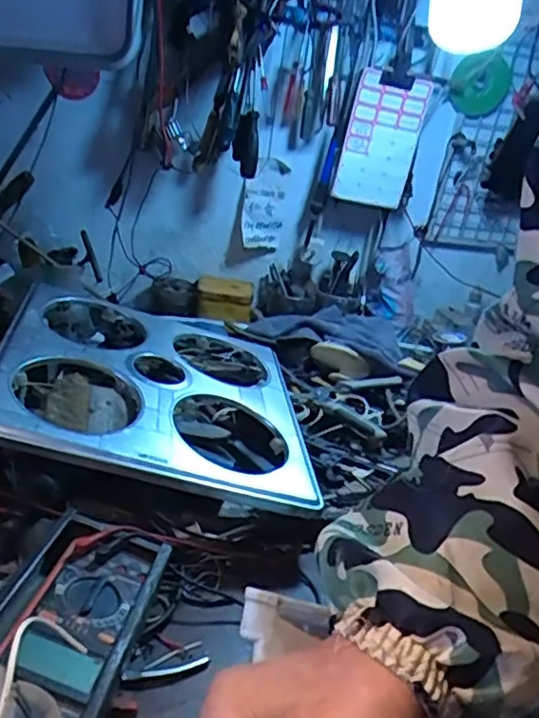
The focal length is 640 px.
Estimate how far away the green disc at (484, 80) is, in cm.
108.6
